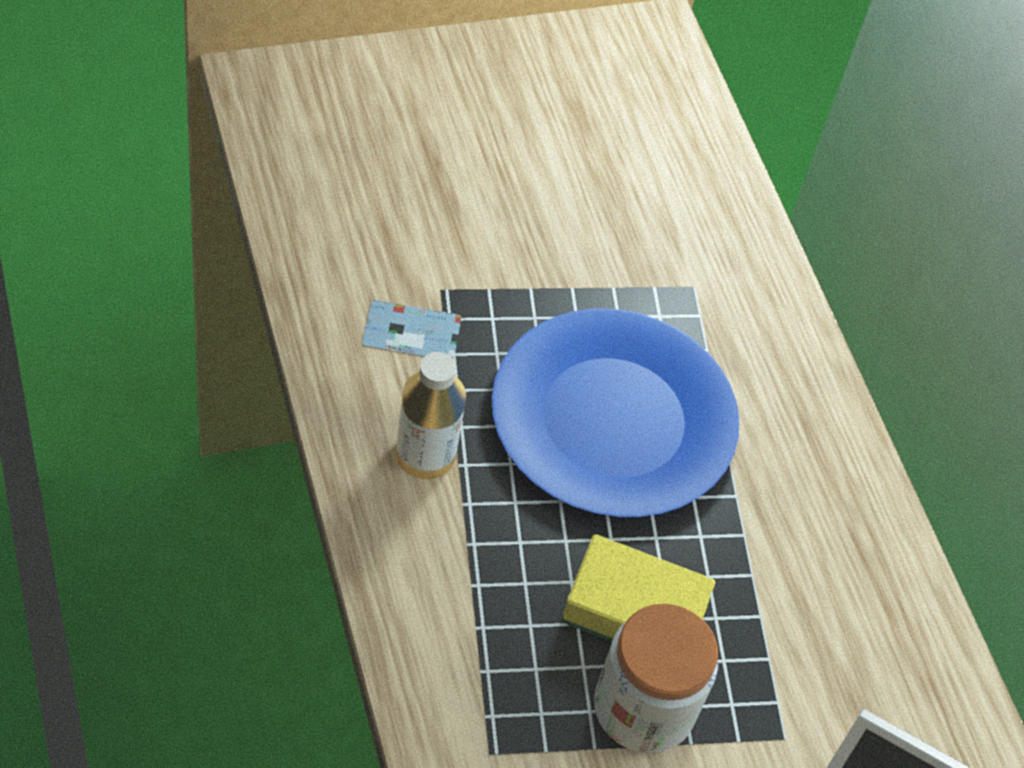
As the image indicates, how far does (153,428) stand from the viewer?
2557mm

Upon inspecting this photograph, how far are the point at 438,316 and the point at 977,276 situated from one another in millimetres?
649

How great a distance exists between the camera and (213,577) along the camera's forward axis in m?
2.438

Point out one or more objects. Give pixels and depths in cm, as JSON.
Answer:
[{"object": "jar", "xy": [656, 678], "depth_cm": 144.8}, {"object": "card", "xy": [411, 329], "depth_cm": 174.8}]

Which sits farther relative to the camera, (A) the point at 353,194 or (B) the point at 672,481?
(A) the point at 353,194

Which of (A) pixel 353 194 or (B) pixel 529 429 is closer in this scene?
(B) pixel 529 429

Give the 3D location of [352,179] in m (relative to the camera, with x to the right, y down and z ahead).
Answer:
(-0.158, -0.202, 1.846)

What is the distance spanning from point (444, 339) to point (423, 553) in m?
0.230

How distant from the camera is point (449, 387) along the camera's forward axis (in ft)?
5.158

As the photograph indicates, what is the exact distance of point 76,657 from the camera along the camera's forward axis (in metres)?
2.351

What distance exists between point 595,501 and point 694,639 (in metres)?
0.213

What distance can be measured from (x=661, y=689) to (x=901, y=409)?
0.931m

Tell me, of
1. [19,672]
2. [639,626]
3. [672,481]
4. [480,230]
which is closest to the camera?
[639,626]

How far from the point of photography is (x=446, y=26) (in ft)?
6.505

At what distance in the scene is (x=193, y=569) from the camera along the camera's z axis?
244.1cm

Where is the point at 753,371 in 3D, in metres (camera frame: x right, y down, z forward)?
(0.229, -0.012, 1.770)

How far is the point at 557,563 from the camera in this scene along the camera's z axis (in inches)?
63.94

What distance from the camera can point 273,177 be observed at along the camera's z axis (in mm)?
1836
